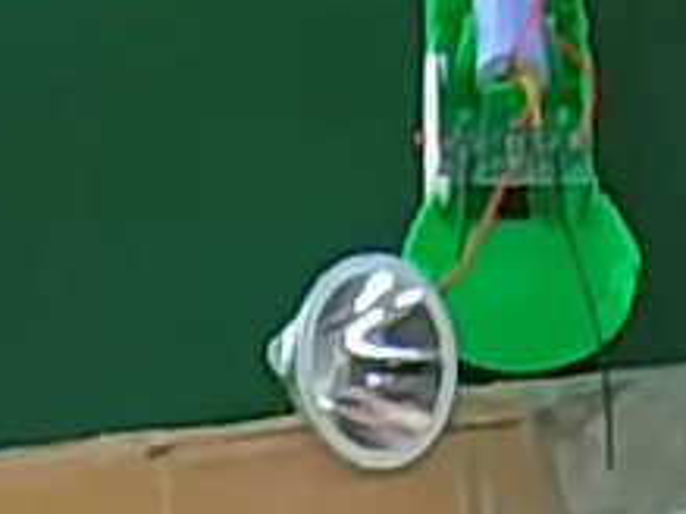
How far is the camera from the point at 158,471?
413 millimetres

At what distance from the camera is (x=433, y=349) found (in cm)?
41.4

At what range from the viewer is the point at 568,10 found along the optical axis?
494 millimetres

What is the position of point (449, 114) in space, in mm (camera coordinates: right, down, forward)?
(25, -33, 466)

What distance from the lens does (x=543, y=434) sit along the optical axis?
41.9cm

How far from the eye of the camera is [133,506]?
408mm

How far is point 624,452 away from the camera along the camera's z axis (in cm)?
41.9

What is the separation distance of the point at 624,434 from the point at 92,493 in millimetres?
111

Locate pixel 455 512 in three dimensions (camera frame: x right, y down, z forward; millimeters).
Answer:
(23, 51, 404)

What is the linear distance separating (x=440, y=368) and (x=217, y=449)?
0.049 metres

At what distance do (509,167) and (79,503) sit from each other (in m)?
0.123

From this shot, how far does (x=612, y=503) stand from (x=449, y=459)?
35 mm

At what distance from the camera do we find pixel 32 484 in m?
0.410

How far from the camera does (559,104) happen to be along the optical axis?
460mm

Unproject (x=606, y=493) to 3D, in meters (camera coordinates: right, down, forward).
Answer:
(0.055, 0.049, 0.414)

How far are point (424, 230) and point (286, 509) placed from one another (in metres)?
0.074

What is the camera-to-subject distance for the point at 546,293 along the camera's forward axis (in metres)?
0.453
